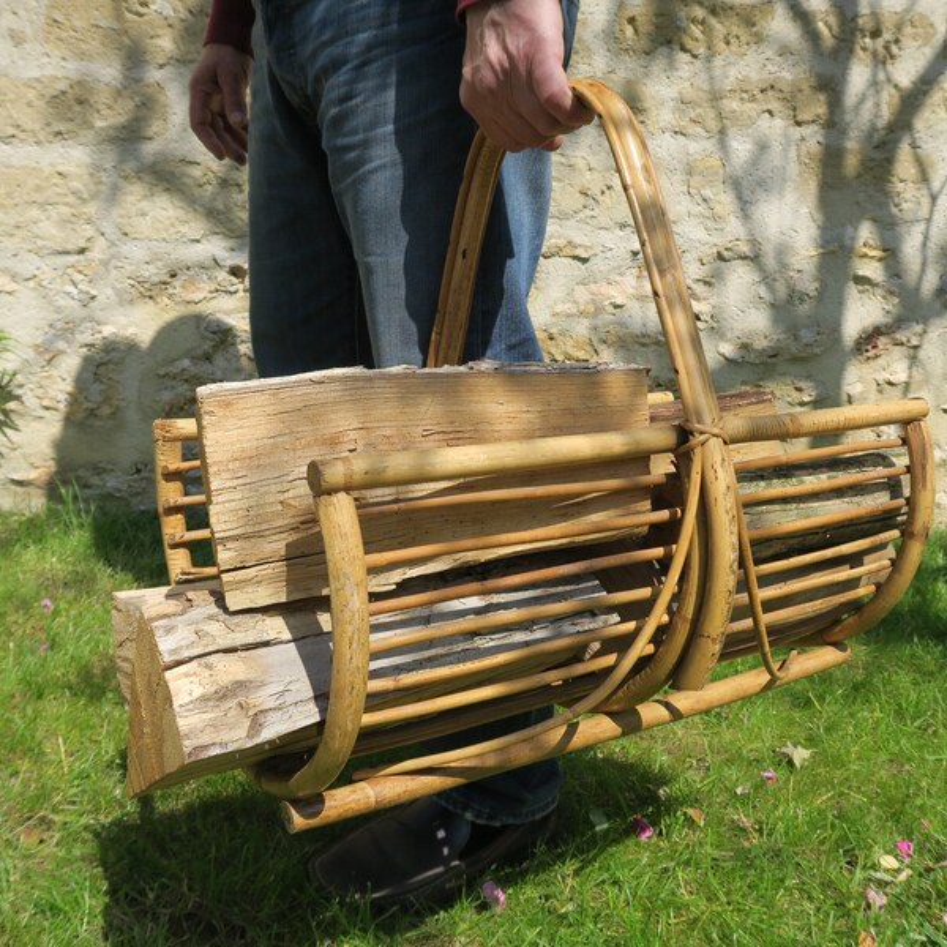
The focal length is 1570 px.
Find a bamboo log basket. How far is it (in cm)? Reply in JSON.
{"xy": [527, 546], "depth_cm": 133.9}
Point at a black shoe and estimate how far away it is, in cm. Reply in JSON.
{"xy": [420, 856], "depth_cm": 163.6}
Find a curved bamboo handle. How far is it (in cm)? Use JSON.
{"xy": [674, 340], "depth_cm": 130.0}
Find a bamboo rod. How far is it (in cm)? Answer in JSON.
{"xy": [587, 445], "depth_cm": 123.8}
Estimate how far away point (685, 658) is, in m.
1.350
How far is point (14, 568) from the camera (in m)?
2.358
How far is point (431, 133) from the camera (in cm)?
153.5
